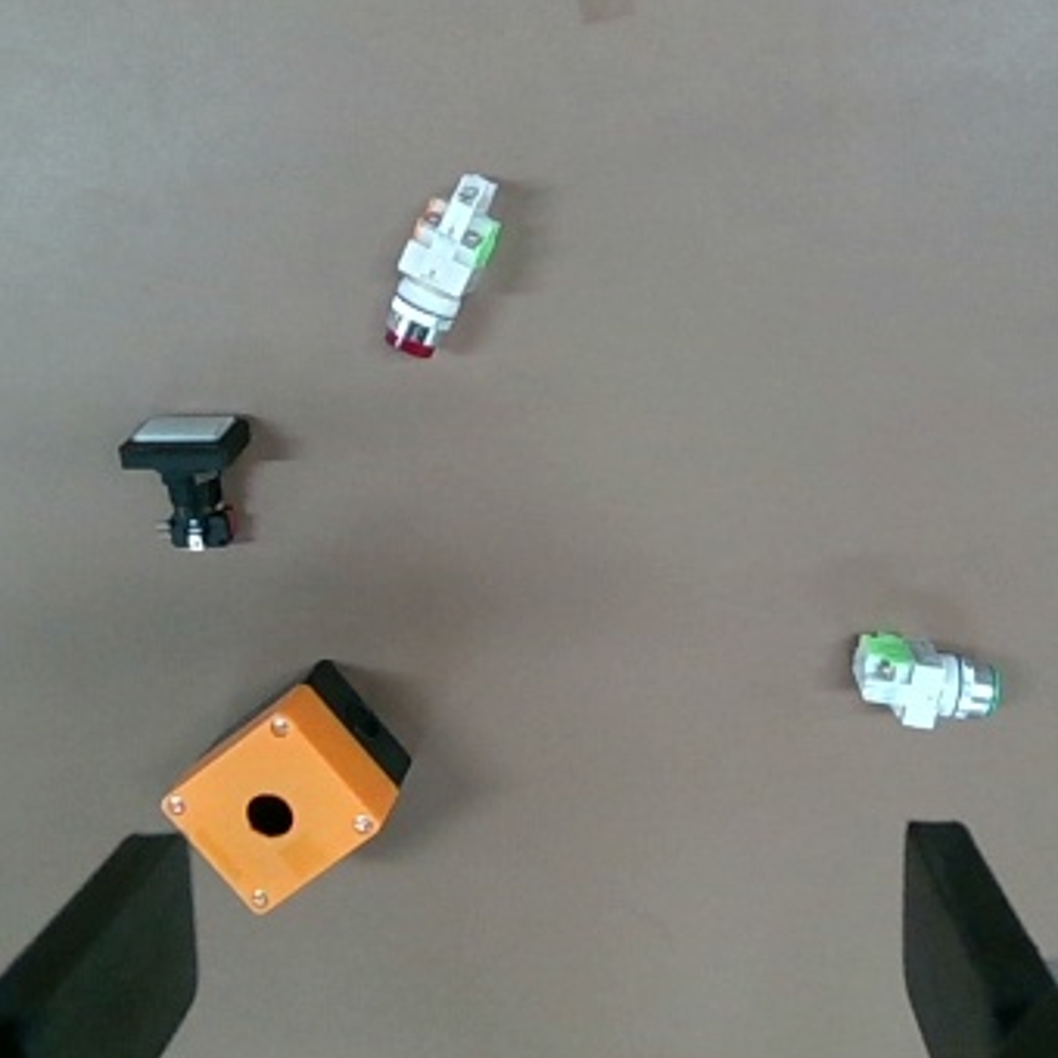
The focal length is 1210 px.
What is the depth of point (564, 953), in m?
0.62
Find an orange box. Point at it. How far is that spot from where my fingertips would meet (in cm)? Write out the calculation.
Where the fingertips would meet: at (556, 855), depth ≈ 16.4 cm
Orange box: at (294, 791), depth ≈ 53.9 cm
Forward = object depth - fingertip depth = 53.9 - 16.4 = 37.5 cm
Right of the fingertips ≈ -14.1 cm
Down from the fingertips ≈ 11.4 cm
Distance = √(forward² + right² + down²) = √(37.5² + (-14.1)² + 11.4²) = 41.7 cm
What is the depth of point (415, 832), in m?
0.61
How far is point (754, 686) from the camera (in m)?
0.58
